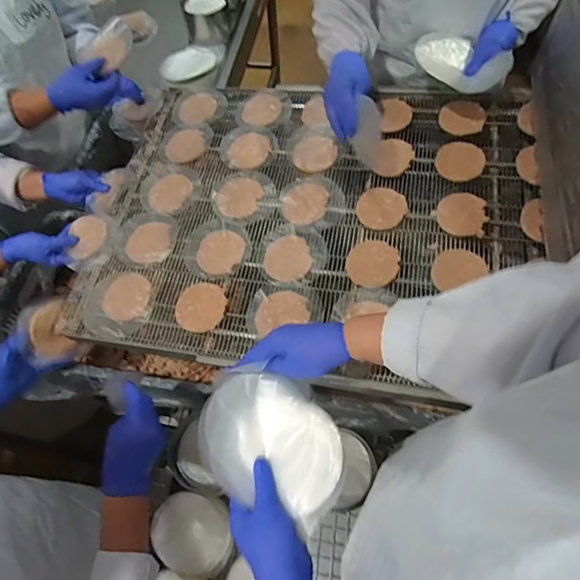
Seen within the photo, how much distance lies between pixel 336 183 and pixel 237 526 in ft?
1.87

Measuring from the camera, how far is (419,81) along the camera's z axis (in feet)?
2.94

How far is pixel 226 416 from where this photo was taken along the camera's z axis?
49.3 cm

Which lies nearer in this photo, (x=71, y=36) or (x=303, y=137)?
(x=303, y=137)

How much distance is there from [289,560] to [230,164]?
0.68 metres

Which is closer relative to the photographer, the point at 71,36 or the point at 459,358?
the point at 459,358

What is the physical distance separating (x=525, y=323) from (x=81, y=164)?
104.9 centimetres

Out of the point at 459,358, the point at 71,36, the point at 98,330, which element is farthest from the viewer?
the point at 71,36

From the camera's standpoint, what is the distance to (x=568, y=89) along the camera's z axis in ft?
1.93

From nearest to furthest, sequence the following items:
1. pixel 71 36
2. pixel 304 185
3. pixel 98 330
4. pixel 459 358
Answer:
pixel 459 358
pixel 98 330
pixel 304 185
pixel 71 36

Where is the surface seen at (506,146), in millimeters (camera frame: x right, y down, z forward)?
(401, -265, 769)

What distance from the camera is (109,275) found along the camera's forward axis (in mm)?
753

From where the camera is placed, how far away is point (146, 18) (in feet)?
4.55

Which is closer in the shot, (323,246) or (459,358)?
(459,358)

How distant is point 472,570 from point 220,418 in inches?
13.96

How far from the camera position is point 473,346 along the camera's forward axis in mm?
390

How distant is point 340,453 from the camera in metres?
0.46

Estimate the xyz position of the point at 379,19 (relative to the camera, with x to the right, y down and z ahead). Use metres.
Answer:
(0.186, -0.563, 0.863)

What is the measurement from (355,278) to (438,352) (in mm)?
292

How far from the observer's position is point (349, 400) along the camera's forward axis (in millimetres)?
750

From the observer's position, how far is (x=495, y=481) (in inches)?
7.64

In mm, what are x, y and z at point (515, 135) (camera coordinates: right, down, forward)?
(425, -292, 784)

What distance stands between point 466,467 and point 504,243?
0.56m
